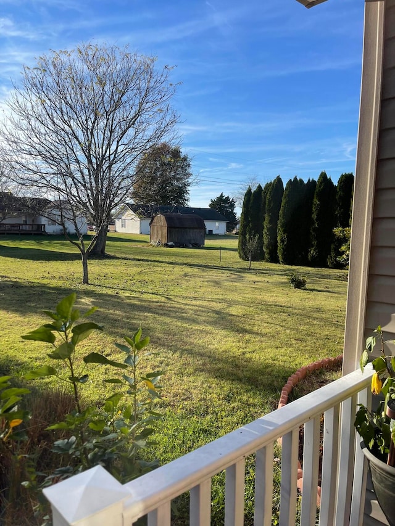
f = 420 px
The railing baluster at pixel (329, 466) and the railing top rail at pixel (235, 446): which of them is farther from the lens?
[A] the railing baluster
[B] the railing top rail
A
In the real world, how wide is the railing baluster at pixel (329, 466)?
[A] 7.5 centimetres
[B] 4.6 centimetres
B
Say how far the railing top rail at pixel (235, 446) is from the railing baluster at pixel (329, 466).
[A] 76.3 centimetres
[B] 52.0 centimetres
B
